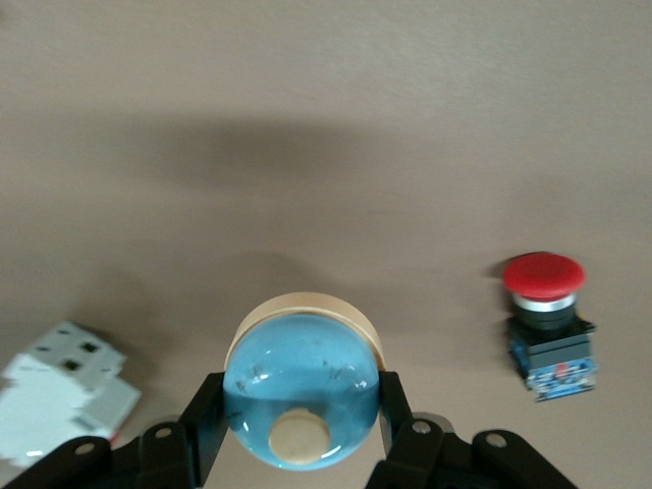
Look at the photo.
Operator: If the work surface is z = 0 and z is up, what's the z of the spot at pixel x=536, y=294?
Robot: Approx. 3.0 centimetres
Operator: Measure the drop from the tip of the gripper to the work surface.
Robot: Approx. 7.5 centimetres
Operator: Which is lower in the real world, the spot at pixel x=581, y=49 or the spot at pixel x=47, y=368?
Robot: The spot at pixel x=581, y=49
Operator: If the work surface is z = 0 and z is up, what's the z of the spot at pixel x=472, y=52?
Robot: Approx. 0.0 centimetres
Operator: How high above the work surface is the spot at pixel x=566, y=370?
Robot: Approx. 2.9 centimetres
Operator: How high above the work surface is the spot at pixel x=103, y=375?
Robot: Approx. 2.0 centimetres
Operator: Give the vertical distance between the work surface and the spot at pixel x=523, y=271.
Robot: Approx. 1.6 centimetres
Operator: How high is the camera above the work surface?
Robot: Approx. 20.9 centimetres
